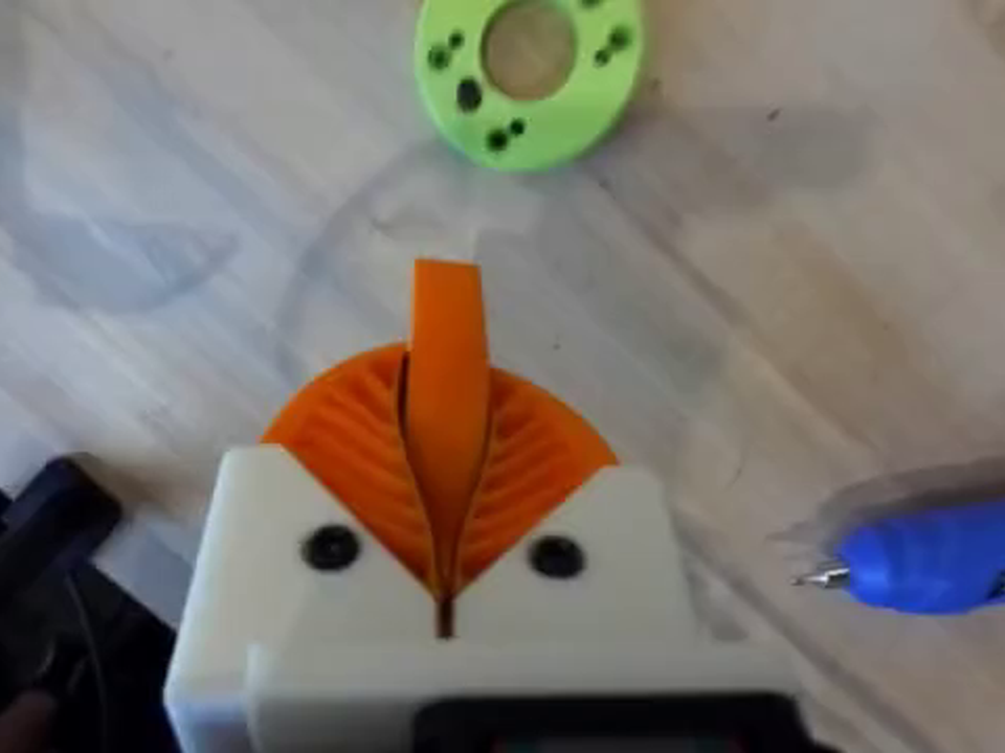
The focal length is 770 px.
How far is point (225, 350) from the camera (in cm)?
36.8
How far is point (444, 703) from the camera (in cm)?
10.9
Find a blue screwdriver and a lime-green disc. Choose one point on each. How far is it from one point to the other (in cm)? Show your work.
Blue screwdriver: at (970, 553), depth ~ 32.0 cm
Lime-green disc: at (530, 74), depth ~ 31.2 cm
Gap in the image plane ~ 27.1 cm
Depth gap = 32.0 - 31.2 = 0.8 cm
Total distance = sqrt(gap in the image plane**2 + depth gap**2) = sqrt(27.1**2 + 0.8**2) = 27.1 cm
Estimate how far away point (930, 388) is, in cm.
34.1
